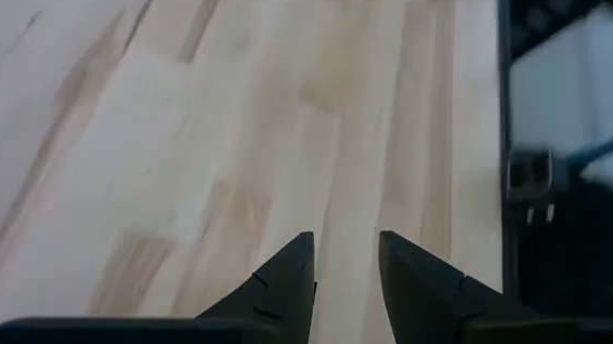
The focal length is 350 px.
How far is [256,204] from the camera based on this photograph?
0.842 ft

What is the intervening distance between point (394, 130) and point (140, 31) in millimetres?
226

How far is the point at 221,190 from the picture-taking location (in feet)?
0.82

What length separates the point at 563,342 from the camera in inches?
1.44

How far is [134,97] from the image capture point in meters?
0.25

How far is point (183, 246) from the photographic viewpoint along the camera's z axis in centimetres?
22.9

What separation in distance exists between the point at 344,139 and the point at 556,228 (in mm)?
232

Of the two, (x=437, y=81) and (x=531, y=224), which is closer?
(x=531, y=224)

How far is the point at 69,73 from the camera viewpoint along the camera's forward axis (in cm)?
23.9

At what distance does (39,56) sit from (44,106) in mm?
36

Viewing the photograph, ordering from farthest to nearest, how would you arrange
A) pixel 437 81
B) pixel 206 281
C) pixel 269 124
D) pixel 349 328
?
pixel 437 81 > pixel 269 124 > pixel 349 328 > pixel 206 281

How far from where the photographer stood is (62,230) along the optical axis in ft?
0.68

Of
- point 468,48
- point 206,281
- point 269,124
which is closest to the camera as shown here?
point 206,281

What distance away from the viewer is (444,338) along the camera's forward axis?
0.06m

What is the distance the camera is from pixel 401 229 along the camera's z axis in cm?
29.6

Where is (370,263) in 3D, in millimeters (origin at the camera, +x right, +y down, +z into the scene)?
(51, 73, 276)

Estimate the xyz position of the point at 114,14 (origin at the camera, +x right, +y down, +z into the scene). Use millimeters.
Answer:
(-141, -116, 264)

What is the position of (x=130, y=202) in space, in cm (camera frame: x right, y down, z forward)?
(-11.2, 2.0, 22.6)

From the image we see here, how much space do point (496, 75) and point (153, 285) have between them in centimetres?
42.9

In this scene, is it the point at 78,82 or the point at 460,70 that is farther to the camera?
the point at 460,70

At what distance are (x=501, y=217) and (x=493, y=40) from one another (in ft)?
0.79

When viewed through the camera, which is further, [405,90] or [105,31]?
[405,90]

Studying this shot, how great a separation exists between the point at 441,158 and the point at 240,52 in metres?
0.21
